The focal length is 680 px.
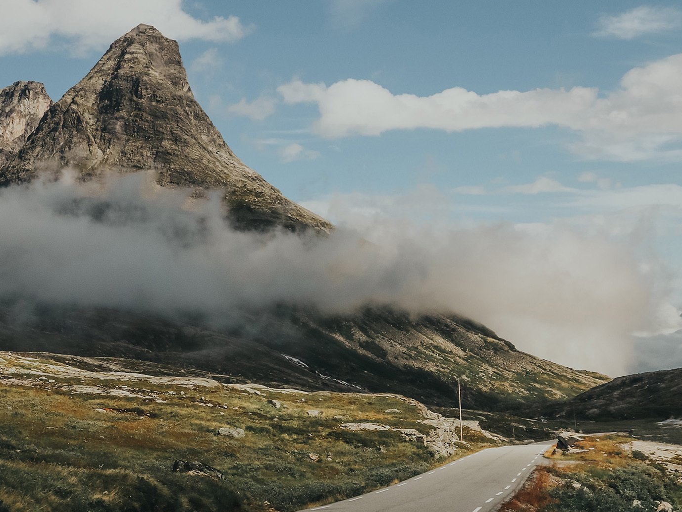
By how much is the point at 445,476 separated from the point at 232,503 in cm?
2351

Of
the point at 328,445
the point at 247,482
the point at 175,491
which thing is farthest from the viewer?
the point at 328,445

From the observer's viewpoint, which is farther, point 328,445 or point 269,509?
point 328,445

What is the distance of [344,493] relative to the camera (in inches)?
1565

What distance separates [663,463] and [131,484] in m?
52.7

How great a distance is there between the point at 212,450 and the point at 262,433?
49.9 feet

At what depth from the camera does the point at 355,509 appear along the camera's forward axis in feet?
105

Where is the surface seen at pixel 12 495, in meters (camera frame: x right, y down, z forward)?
(-10.65, 7.89, 24.38)

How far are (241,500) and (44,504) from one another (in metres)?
10.9

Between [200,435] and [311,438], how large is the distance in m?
12.6

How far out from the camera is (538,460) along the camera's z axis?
224ft

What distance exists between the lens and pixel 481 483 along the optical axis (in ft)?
146

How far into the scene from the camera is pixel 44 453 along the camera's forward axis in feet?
119

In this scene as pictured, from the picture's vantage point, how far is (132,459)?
40.2m

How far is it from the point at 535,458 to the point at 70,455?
50871 mm

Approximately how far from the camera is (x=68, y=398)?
80.9 m

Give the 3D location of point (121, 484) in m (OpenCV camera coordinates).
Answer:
(-8.56, 9.11, 28.87)

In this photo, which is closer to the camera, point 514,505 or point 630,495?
point 514,505

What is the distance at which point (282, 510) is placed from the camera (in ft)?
113

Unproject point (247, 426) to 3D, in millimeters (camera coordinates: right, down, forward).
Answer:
(-9132, 17318, 71722)

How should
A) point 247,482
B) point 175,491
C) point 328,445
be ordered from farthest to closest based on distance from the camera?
point 328,445 > point 247,482 > point 175,491

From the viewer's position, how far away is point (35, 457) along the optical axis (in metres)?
35.2

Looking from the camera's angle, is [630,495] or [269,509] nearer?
[269,509]
